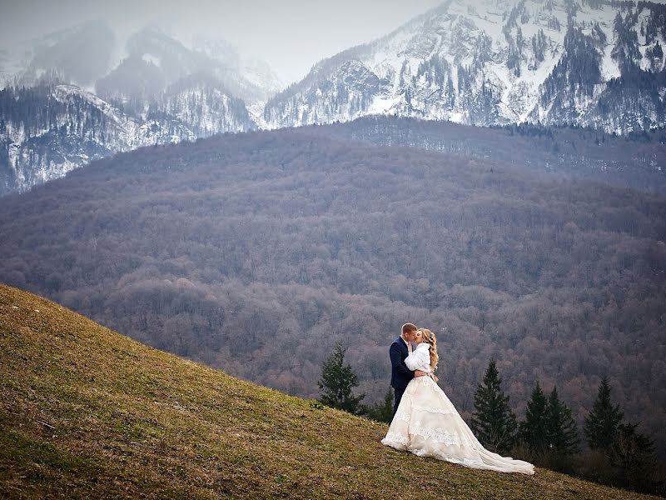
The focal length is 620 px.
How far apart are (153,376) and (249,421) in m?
3.84

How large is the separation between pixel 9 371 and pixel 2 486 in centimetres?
608

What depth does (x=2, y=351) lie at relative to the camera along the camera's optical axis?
684 inches

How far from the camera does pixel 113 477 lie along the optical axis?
12007 mm

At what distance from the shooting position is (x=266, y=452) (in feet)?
52.0

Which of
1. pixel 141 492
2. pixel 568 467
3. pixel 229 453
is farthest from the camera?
pixel 568 467

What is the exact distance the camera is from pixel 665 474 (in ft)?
174

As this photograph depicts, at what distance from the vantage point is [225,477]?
44.0 ft

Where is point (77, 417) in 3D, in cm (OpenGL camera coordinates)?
(-593, -387, -1433)

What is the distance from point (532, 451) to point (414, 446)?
5370 cm

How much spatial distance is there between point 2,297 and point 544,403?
6388cm

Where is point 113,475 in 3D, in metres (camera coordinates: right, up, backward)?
(-4.28, -4.39, -12.06)

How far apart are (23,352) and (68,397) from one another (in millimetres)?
3454

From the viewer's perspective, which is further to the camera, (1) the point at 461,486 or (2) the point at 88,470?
(1) the point at 461,486

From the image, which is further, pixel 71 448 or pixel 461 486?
pixel 461 486

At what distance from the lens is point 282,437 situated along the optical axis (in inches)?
702

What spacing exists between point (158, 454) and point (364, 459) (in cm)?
602

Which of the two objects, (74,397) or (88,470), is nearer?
(88,470)

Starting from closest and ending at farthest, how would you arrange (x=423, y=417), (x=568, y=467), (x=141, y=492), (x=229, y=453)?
1. (x=141, y=492)
2. (x=229, y=453)
3. (x=423, y=417)
4. (x=568, y=467)

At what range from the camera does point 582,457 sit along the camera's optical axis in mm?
70247

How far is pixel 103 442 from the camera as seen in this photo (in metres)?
13.4

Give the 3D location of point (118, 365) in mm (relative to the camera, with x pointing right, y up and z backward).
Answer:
(-6923, -3726, -19984)

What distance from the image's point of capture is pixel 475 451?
61.3 ft
